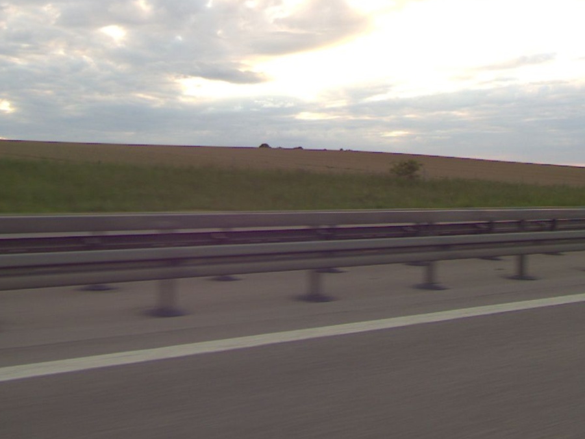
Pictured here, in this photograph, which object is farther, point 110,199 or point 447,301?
point 110,199

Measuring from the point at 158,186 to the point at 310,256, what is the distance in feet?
72.9

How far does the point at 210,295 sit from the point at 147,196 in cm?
1944

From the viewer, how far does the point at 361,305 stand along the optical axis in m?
7.59

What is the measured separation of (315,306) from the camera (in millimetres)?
7447

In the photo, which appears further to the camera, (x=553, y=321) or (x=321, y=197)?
(x=321, y=197)

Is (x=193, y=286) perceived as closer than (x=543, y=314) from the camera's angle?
No

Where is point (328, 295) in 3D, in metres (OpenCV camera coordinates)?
(0.43, 0.90, 8.04)

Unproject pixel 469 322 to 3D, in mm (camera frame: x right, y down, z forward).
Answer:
(1816, 1008, 6768)

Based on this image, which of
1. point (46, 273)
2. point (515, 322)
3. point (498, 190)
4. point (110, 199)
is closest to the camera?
point (46, 273)

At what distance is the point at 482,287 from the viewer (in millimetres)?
9161

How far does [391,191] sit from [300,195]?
5935mm

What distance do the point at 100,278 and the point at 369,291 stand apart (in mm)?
3819

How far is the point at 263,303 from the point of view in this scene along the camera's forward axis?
24.9ft

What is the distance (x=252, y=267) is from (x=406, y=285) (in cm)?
301

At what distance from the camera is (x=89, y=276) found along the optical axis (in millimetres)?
6124

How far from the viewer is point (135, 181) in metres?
27.9

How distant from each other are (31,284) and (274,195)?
2451 centimetres

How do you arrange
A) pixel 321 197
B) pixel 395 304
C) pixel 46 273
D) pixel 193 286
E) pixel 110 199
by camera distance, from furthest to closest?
pixel 321 197 → pixel 110 199 → pixel 193 286 → pixel 395 304 → pixel 46 273

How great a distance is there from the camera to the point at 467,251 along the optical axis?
9023mm

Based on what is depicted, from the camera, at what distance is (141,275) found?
6423 millimetres

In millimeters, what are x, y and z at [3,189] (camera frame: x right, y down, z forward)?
(-10734, -1046, 23289)

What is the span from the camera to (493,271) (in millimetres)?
10926
